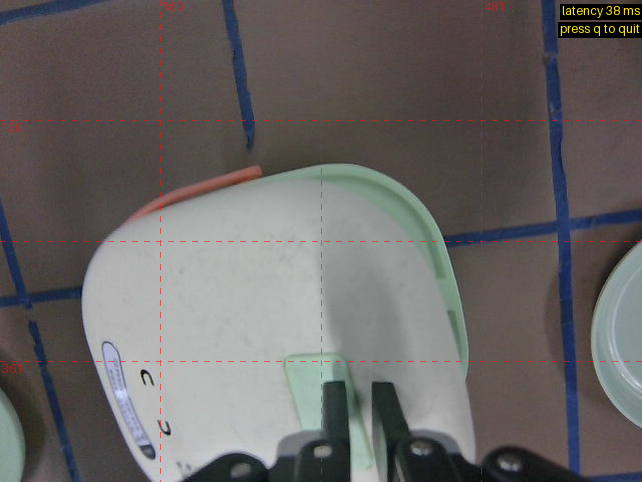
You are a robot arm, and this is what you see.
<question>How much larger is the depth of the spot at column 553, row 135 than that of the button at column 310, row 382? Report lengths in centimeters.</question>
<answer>18.3 centimetres behind.</answer>
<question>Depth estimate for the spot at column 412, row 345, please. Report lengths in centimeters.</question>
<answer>Close to 17.5 centimetres.</answer>
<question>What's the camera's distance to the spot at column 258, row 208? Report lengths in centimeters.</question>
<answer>Roughly 19.0 centimetres from the viewpoint.</answer>
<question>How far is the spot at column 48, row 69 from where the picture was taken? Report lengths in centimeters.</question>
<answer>It's 39.3 centimetres away.</answer>
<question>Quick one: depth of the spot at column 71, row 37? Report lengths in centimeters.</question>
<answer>About 38.7 centimetres from the camera.</answer>
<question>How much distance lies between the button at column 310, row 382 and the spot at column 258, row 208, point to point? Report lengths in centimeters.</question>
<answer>Close to 7.4 centimetres.</answer>
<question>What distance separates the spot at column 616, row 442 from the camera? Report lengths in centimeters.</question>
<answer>41.5 centimetres, roughly.</answer>
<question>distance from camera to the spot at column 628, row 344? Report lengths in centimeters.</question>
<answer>Around 38.4 centimetres.</answer>
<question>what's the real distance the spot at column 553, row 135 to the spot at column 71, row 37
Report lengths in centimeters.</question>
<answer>My estimate is 40.5 centimetres.</answer>
